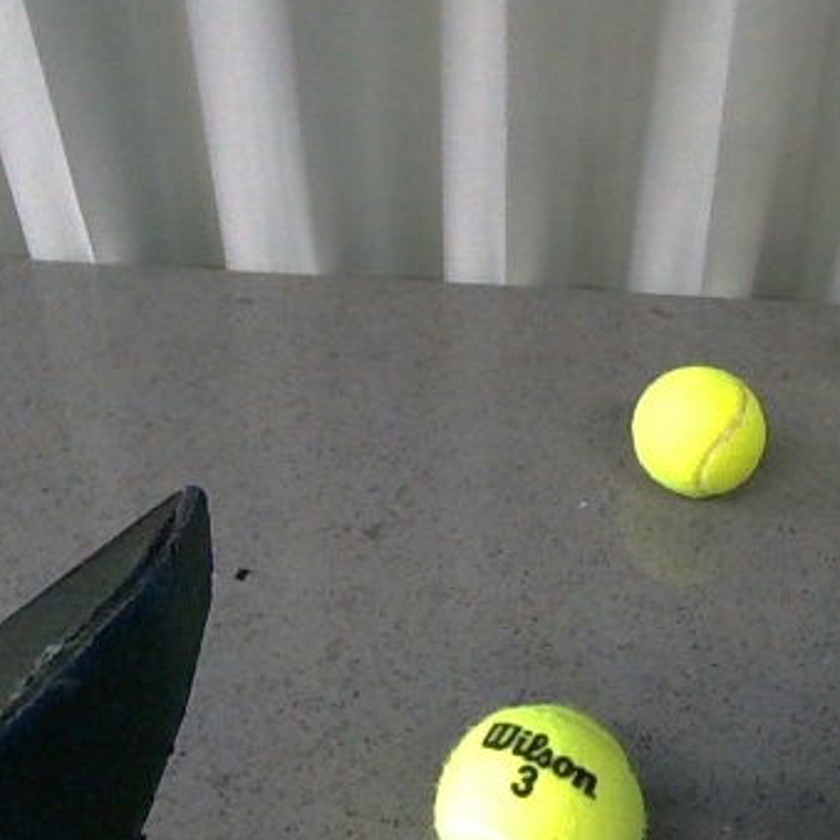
Lining my fingers up with the ball at [536, 799] takes a sideways move of 0.3 centimeters left.
The along-axis distance from the fingertips to the ball at [536, 799] works out to 11.0 centimeters.
